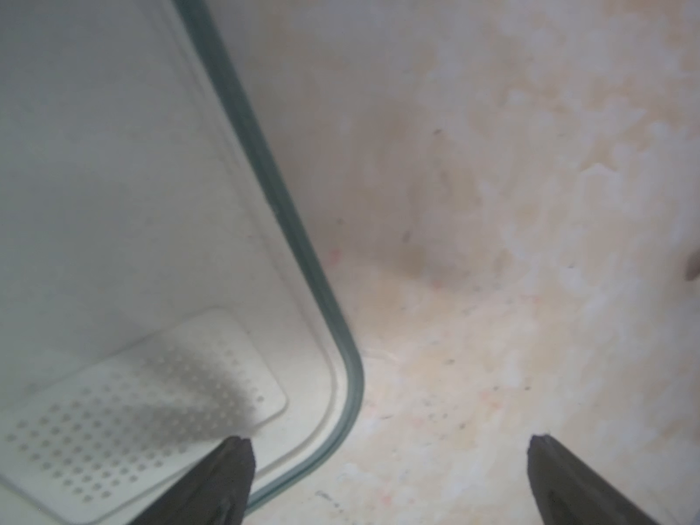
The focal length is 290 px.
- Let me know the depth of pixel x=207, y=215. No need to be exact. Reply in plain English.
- The z-distance from the camera to pixel x=207, y=215 is 9 cm.
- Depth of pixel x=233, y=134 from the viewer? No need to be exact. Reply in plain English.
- Pixel x=233, y=134 lies at roughly 8 cm from the camera.
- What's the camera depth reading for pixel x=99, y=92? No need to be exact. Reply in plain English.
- The depth of pixel x=99, y=92 is 7 cm.
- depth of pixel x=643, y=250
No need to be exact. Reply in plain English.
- From the viewpoint of this photo, pixel x=643, y=250 is 16 cm away.
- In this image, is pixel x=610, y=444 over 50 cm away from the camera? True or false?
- false
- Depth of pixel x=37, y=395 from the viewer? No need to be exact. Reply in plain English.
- Looking through the camera, pixel x=37, y=395 is about 9 cm away.
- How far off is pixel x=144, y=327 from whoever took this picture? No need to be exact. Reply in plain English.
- Pixel x=144, y=327 is at a depth of 9 cm.
